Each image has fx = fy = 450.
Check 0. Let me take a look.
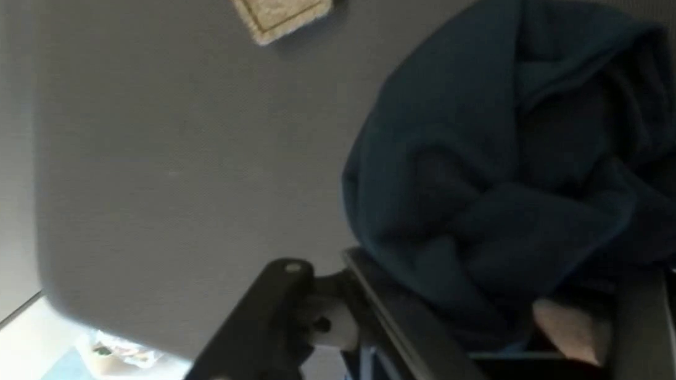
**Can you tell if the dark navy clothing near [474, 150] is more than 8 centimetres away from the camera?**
Yes

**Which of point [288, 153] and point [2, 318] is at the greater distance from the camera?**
Point [2, 318]

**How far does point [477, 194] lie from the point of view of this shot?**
11.1 centimetres

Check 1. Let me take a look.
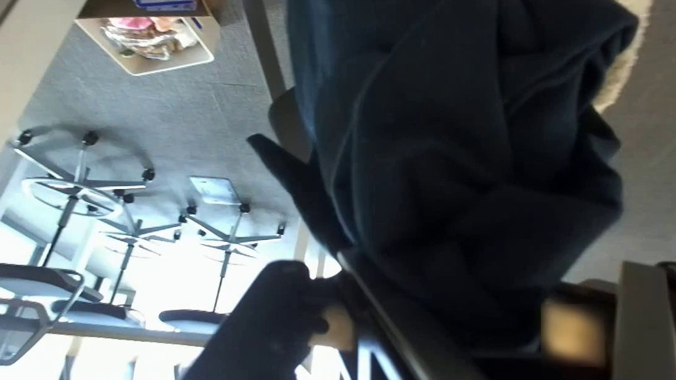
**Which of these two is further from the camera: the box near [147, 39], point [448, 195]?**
The box near [147, 39]

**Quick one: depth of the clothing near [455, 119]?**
11.0 centimetres

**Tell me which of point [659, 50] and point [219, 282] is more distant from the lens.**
Point [219, 282]

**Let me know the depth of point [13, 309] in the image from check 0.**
54.2 centimetres

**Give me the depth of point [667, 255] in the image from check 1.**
304.8 centimetres

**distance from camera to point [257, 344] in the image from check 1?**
9.2 centimetres

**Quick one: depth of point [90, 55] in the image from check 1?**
205.7 centimetres

